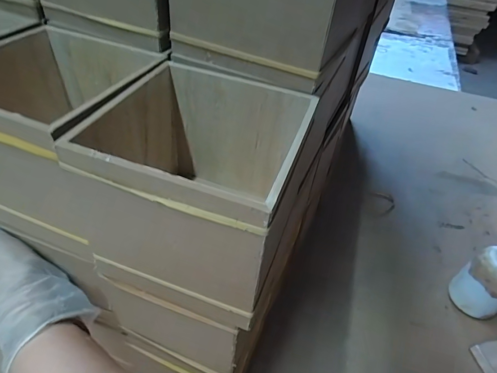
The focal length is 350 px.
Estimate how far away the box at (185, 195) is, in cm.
22.7
